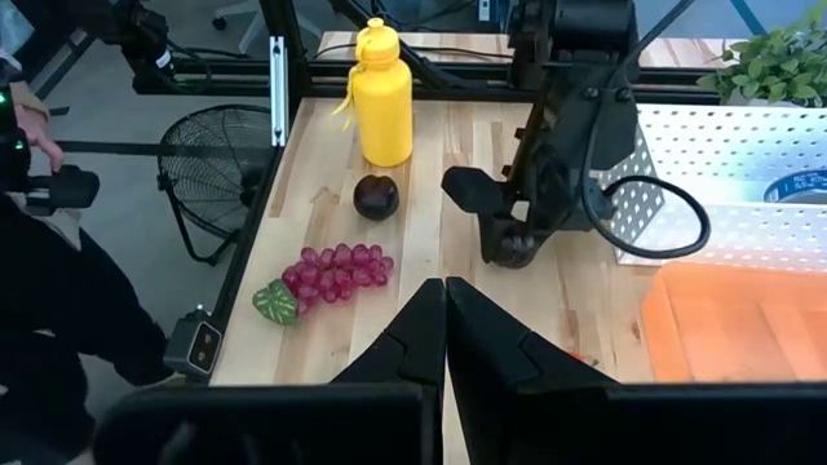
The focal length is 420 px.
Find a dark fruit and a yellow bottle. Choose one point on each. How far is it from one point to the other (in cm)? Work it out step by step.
Dark fruit: at (376, 198), depth: about 50.7 cm
Yellow bottle: at (381, 97), depth: about 49.1 cm
Difference across the image: about 11.7 cm
Depth difference = 50.7 - 49.1 = 1.6 cm
Distance = sqrt(difference across the image^2 + depth difference^2) = sqrt(11.7^2 + 1.6^2) = 11.8 cm
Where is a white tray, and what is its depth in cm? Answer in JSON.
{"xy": [722, 168], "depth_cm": 53.6}
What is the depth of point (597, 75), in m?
0.305
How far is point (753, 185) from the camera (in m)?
0.547
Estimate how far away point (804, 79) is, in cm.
50.2
